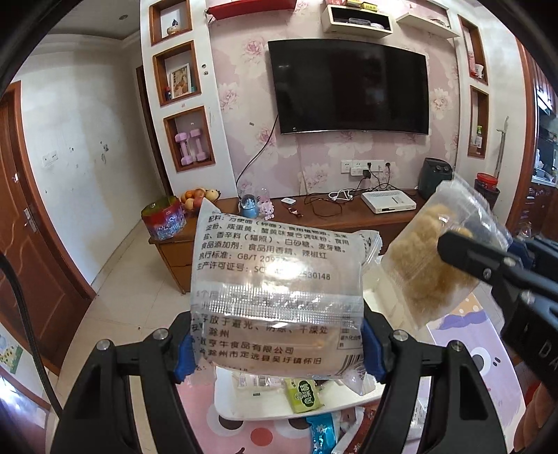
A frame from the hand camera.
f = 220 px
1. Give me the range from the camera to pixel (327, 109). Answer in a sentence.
The camera sees pixel (327, 109) at a depth of 1.075m.
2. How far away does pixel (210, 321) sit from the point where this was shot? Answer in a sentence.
The distance from the camera to pixel (210, 321) is 0.072m.
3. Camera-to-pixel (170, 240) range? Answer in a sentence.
From the look of it, pixel (170, 240) is 1.036m from the camera.
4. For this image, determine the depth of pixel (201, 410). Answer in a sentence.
Seen from the camera, pixel (201, 410) lies at a depth of 0.247m.
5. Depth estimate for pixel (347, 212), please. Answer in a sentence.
From the lens, pixel (347, 212) is about 1.223m away.
